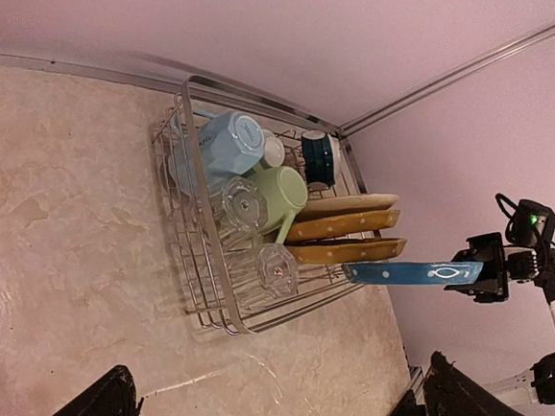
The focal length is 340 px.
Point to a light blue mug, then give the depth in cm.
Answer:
(229, 145), 36.6 cm

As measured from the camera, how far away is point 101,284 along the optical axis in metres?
0.324

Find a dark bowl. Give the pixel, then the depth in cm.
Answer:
(318, 155), 57.1 cm

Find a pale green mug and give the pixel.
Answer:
(279,193)

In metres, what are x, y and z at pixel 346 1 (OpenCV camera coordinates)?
(0.104, -0.315, 0.444)

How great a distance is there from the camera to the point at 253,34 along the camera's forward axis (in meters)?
0.473

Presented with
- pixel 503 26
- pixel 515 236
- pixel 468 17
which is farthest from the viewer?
pixel 503 26

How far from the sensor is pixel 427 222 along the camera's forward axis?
85.9 cm

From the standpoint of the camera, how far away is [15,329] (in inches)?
9.32

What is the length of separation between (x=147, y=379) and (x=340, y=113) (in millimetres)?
784

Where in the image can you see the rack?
(206, 274)

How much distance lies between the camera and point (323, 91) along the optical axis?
73.1 centimetres

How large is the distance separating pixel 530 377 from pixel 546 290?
9.77 inches

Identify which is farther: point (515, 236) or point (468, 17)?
point (468, 17)

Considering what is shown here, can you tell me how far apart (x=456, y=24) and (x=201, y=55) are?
0.509 metres

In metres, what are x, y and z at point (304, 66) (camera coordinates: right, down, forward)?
(0.052, -0.270, 0.608)

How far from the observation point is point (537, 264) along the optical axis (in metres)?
0.407

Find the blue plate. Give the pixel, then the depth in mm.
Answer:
(413, 273), 378 mm

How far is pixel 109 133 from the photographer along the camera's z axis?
39.5 cm

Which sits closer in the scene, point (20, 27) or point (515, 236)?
point (20, 27)

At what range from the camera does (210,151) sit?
37.3 centimetres

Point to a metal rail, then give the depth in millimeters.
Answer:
(82, 68), 388 millimeters

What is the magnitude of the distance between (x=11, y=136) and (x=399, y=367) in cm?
91.3
